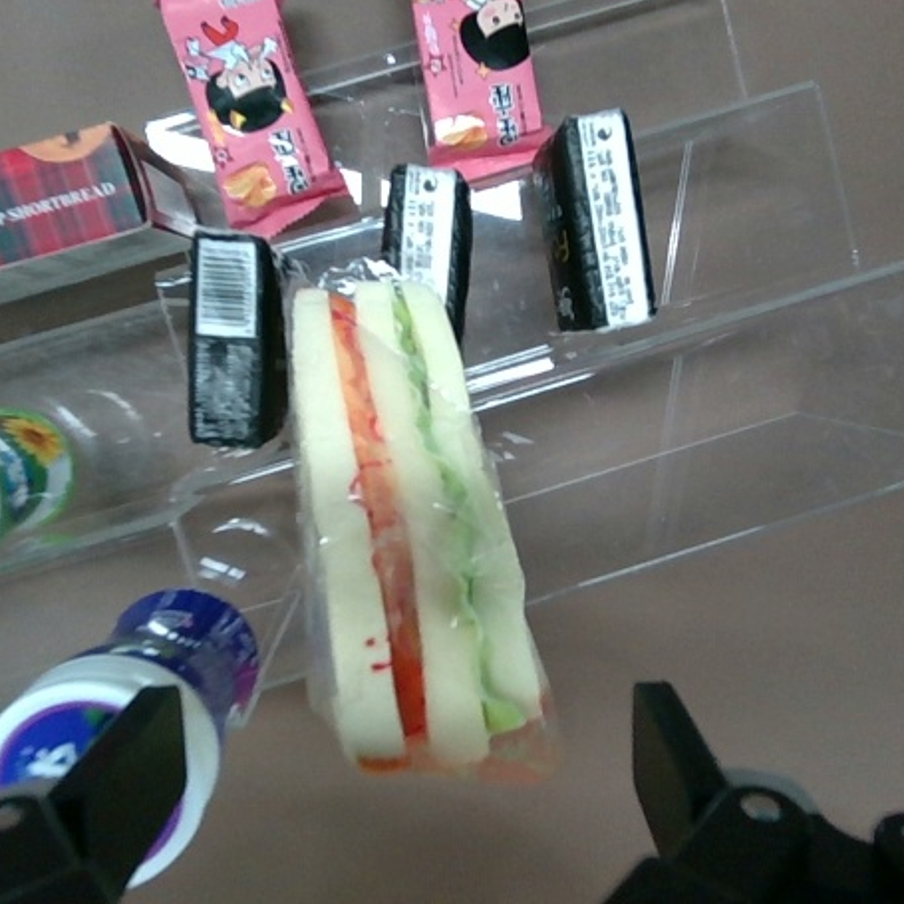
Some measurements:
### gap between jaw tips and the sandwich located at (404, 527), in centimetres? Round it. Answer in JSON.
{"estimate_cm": 5}

